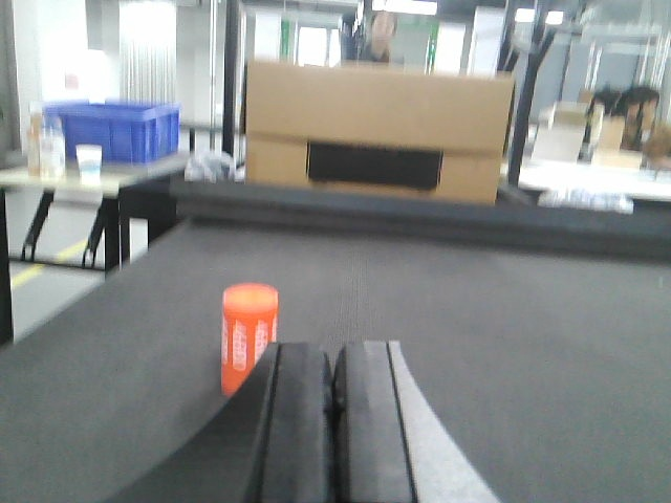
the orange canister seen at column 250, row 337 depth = 0.412 meters
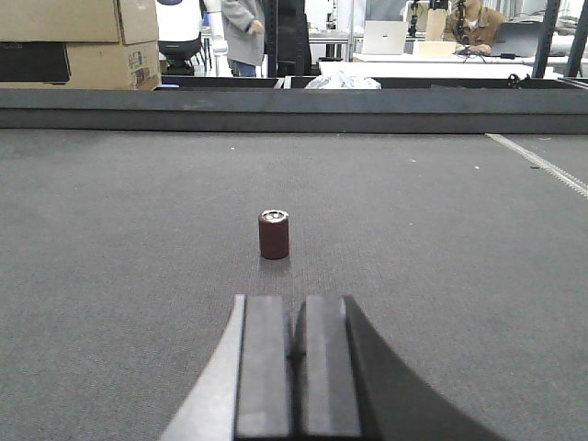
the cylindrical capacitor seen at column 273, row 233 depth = 0.430 meters
